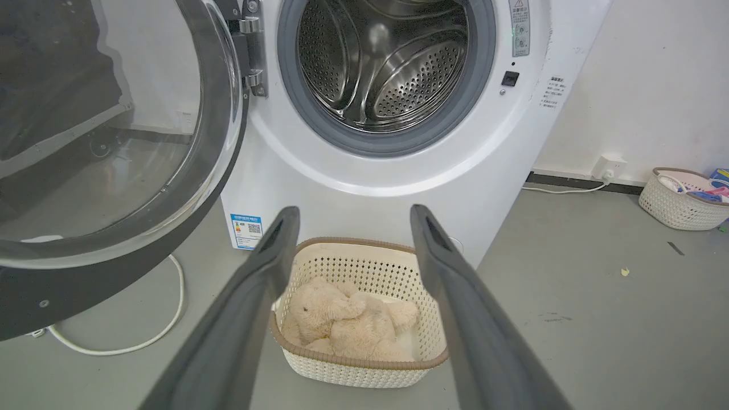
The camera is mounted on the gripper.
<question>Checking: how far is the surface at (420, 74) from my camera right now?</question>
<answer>about 76.4 centimetres</answer>
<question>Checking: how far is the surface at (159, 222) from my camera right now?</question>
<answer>about 28.4 centimetres</answer>
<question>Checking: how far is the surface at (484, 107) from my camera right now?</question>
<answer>about 47.4 centimetres</answer>
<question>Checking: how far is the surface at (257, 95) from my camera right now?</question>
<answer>about 47.6 centimetres</answer>
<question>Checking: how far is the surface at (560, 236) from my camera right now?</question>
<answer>about 89.9 centimetres</answer>
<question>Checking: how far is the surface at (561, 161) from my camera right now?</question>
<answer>about 109.9 centimetres</answer>
